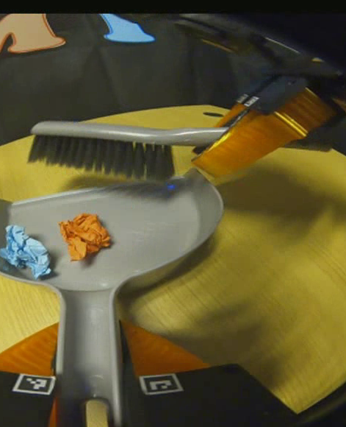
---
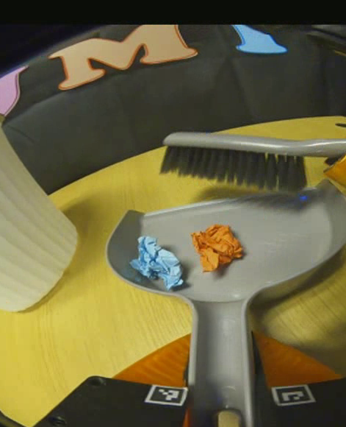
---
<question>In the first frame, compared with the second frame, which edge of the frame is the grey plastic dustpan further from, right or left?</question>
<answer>Right</answer>
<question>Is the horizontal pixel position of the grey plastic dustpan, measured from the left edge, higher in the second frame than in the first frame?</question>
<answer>Yes</answer>
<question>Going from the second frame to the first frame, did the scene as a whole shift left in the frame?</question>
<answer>Yes</answer>
